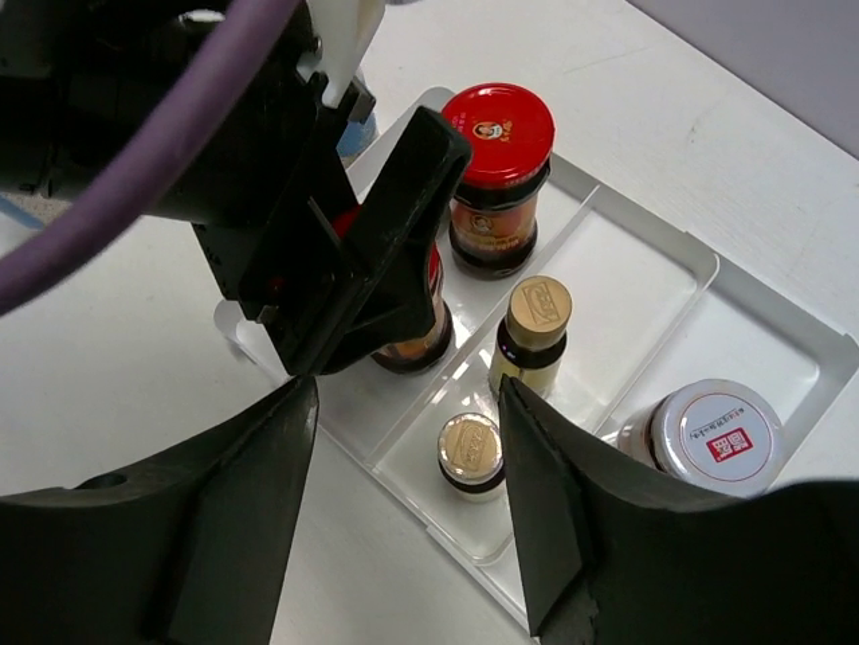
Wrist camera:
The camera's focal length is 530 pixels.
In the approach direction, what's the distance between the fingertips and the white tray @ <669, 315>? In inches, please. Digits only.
6.7
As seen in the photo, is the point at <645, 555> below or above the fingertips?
below
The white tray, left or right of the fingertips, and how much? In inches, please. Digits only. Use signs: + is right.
7.1
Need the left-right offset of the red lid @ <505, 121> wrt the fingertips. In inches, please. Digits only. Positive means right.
1.8
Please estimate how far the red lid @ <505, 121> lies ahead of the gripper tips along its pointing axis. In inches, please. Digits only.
7.5
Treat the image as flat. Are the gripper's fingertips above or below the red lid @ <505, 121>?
below
